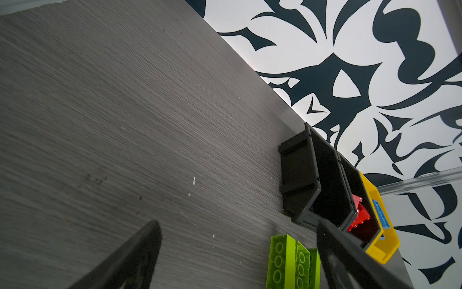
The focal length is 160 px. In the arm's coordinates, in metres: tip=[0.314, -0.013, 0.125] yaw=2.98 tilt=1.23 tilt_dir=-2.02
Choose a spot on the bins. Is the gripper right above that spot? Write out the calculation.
Bins: pixel (297, 175)
Going straight down, the gripper lands at: (168, 248)
Error right in the image ~ 0.200 m
Error up in the image ~ 0.118 m
Image right, in the arm's axes = (cos(yaw), sin(yaw)) = (cos(2.98), sin(2.98)) = (-0.987, 0.161)
Image up, in the arm's axes = (-sin(yaw), cos(yaw)) = (-0.161, -0.987)
Move = error right * image right + error up * image up = 0.200 * (-0.987, 0.161) + 0.118 * (-0.161, -0.987) = (-0.216, -0.084) m
Target = tip + move = (0.314, -0.013) + (-0.216, -0.084) = (0.098, -0.097) m
Length of the move = sqrt((-0.216)**2 + (-0.084)**2) = 0.232 m
Lined up (within 0.02 m)? 0.232 >= 0.02, so no
